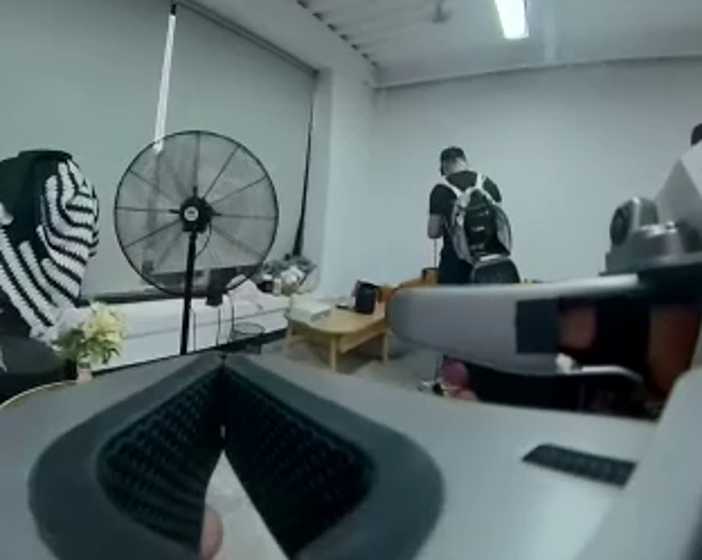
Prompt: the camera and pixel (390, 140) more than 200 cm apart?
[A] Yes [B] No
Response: A

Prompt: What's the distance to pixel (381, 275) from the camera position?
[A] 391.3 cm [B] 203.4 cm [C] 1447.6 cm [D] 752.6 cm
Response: A

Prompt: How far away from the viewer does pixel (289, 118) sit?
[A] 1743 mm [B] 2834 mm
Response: B

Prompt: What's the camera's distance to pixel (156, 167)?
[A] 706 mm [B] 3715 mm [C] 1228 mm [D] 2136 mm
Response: C

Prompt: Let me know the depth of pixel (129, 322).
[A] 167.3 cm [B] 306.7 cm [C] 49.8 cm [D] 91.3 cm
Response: A

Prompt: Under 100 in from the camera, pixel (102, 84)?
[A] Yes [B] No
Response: A

